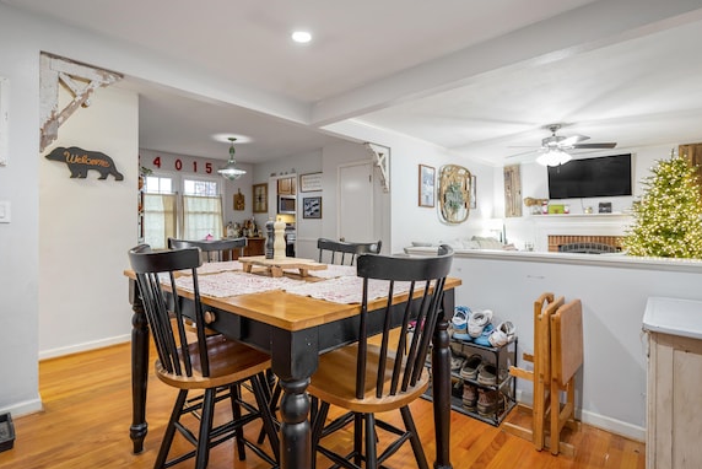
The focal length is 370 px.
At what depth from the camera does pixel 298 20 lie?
218cm

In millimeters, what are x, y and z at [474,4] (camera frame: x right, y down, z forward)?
(669, -1251, 2029)

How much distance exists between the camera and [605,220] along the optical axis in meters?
6.14

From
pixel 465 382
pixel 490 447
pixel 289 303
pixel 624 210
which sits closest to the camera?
pixel 289 303

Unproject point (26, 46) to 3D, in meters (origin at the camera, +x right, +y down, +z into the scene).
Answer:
(-1.81, -1.05, 2.04)

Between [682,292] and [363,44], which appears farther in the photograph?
[363,44]

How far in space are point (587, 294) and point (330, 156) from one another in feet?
13.3

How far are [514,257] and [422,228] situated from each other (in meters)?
2.64

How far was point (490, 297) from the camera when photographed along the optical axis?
8.51 ft

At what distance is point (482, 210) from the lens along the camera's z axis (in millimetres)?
6877

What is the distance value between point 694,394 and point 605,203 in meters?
5.68

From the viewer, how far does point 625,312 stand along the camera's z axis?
6.87 ft

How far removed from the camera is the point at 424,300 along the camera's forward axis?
122cm

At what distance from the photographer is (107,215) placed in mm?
3279

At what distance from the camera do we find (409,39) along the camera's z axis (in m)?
2.42

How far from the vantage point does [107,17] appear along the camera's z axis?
213 centimetres

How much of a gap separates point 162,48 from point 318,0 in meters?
1.20

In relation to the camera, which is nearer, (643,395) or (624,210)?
(643,395)

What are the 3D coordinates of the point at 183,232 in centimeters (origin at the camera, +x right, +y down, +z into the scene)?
(-281, -3, 618)

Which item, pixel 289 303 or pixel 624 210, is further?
pixel 624 210

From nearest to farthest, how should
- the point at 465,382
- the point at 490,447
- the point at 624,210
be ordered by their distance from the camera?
the point at 490,447, the point at 465,382, the point at 624,210

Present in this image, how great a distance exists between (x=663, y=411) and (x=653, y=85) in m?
2.88

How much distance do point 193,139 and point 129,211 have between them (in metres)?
2.09
